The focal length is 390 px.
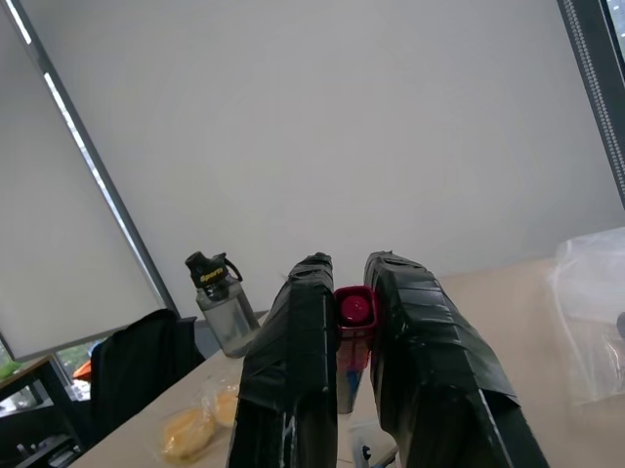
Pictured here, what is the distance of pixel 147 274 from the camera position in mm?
1150

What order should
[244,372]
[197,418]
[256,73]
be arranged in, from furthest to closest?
[256,73]
[197,418]
[244,372]

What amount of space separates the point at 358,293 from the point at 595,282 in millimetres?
383

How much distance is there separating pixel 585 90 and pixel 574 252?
23.5 centimetres

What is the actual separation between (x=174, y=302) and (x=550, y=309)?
1.023 metres

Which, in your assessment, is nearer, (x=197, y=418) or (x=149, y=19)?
(x=197, y=418)

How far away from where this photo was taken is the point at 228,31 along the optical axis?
2.619 ft

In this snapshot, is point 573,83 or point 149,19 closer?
point 573,83

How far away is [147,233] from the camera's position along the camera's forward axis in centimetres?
113.0

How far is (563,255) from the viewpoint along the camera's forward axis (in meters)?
0.485

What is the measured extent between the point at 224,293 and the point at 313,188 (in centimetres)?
30.1

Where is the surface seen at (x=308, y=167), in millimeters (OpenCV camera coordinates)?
(-2, -142, 809)

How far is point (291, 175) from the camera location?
83.0cm

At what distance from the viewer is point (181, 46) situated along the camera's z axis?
2.812 ft

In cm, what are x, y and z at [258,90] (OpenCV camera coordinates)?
(-10.8, -30.7, 81.1)

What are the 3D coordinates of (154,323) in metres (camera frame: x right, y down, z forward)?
(-0.388, 0.223, 0.960)

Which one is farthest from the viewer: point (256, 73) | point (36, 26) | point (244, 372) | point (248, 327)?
point (36, 26)

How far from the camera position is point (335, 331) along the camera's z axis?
6.8 cm

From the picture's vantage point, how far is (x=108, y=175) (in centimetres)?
113.9

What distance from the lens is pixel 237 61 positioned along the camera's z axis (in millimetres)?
809

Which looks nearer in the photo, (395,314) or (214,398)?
(395,314)

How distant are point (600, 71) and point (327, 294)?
0.638 m

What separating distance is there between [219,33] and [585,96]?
680 millimetres
